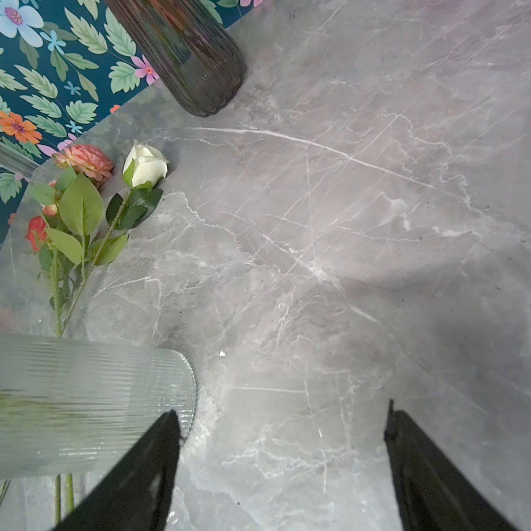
Q1. For reaching the vase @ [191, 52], does the white rose go up or down in the picture?
A1. Up.

Q2. With the wrist camera held in place, toward which side should the white rose be moved to centre it horizontally in the image?
A2. Right.

Q3. Sideways direction to move the gripper away from the vase?
A3. Right.

